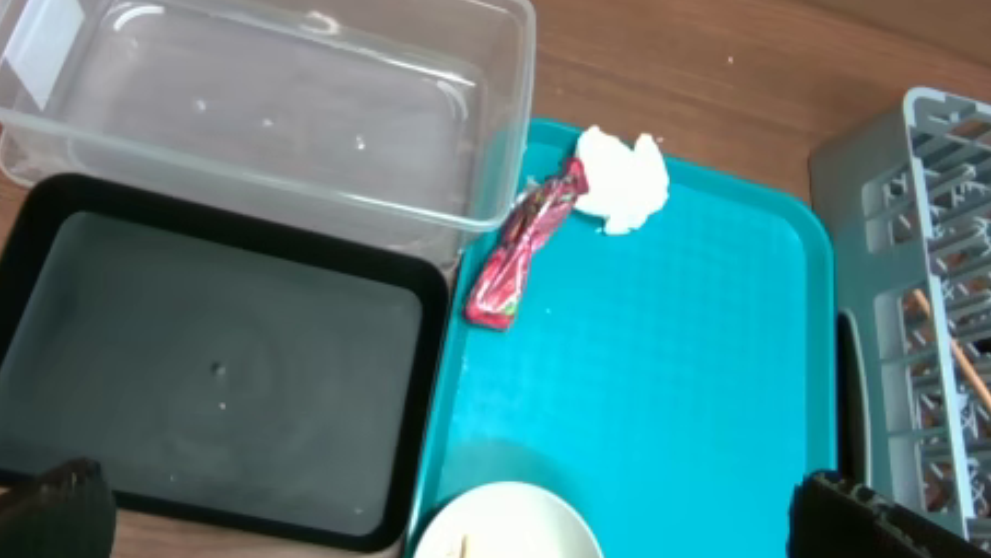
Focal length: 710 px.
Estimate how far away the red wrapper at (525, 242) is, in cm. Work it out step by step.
True span ≈ 14.1 cm
Endpoints: (478, 326), (573, 158)
Span in pixels = √((573 − 478)² + (326 − 158)²) = 193 px
Depth = focal length × true span / span in pixels = 710 × 14.1 / 193 = 51.9 cm
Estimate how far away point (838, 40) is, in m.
0.706
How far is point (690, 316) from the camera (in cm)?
55.1
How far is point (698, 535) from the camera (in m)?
0.492
